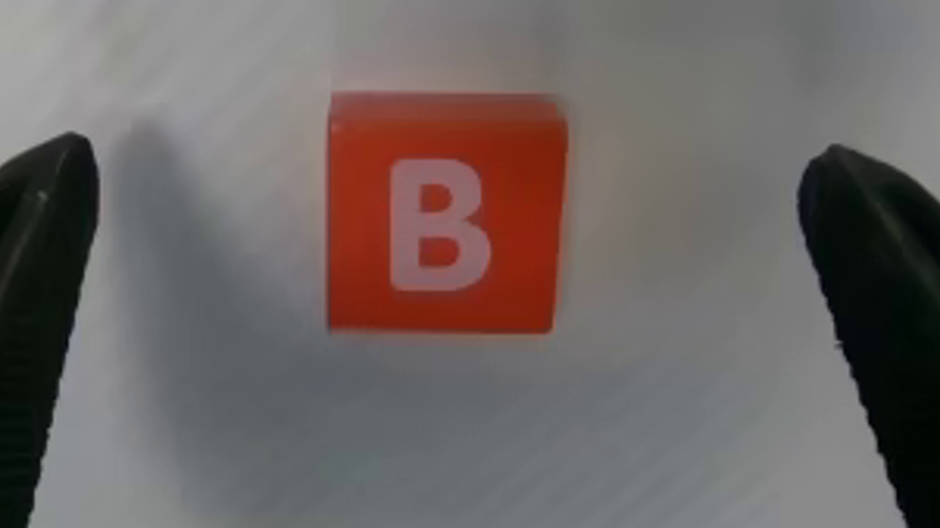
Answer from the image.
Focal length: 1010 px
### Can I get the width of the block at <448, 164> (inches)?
1.2

